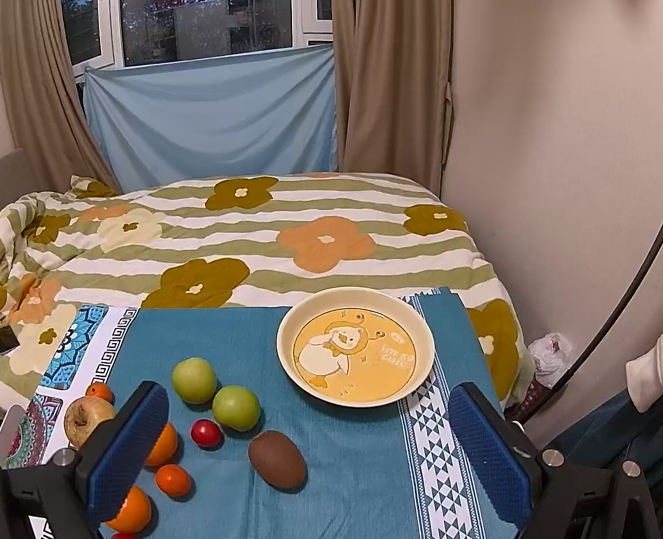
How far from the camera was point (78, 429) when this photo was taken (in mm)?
250

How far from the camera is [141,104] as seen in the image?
131.9cm

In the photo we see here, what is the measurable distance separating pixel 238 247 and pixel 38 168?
4.604ft

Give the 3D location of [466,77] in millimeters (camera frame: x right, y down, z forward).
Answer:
(582, -812, 1148)

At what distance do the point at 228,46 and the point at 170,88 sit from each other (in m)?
0.348

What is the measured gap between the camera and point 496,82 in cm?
96.8

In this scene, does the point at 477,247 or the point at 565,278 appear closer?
the point at 565,278

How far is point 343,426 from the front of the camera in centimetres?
34.6

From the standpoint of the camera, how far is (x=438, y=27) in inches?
45.00

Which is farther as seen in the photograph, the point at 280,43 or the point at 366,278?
the point at 280,43

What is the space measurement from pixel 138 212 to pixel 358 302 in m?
1.043

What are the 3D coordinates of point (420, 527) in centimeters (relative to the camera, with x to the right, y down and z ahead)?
(9.6, 25.2, 24.8)

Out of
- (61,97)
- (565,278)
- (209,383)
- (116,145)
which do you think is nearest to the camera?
(209,383)

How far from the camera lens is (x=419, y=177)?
1.603 metres

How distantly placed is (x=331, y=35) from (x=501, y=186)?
102.9cm

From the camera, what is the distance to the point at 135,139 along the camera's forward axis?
141.0 centimetres

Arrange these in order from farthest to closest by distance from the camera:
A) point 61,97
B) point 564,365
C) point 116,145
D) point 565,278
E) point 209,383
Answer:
point 116,145 > point 61,97 > point 565,278 > point 564,365 > point 209,383

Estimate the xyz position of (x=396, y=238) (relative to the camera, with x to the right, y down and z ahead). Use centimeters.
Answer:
(20.2, -9.8, 102.4)

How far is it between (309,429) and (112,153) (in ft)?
5.793

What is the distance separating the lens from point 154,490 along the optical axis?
10.20 inches

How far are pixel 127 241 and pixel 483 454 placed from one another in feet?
3.871

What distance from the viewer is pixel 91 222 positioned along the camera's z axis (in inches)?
40.72

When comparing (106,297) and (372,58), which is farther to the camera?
(372,58)
